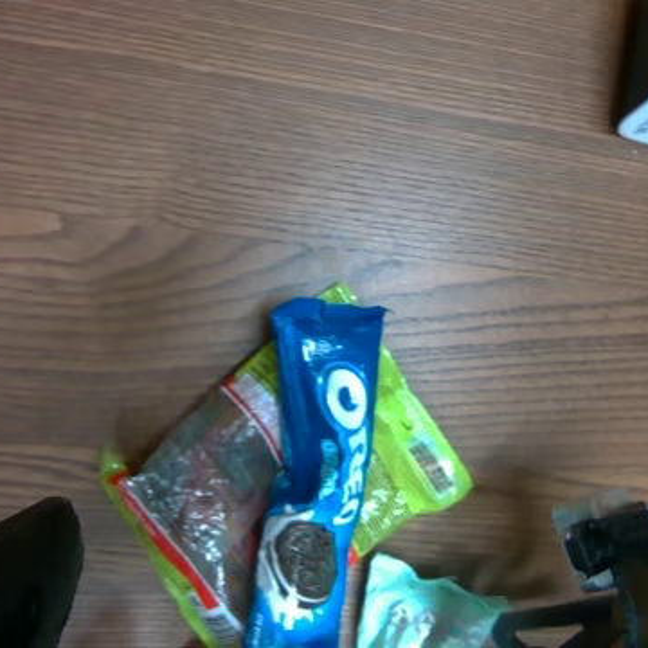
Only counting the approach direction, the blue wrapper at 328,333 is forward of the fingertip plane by 7.2 inches.
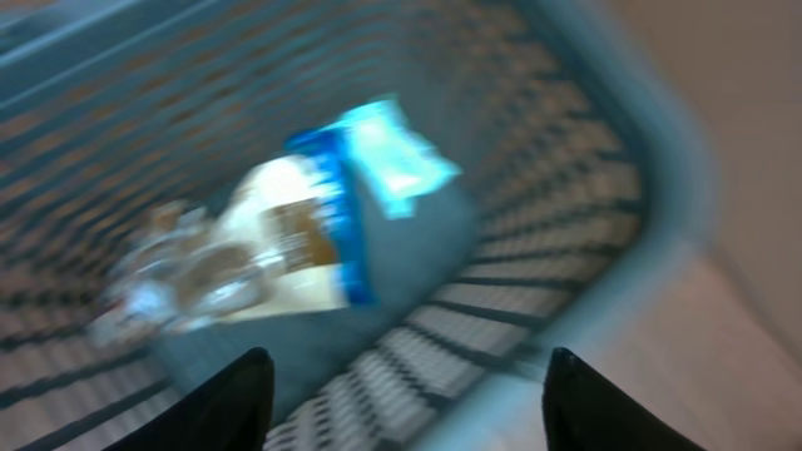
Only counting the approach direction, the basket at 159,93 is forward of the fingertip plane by 9.6 inches.
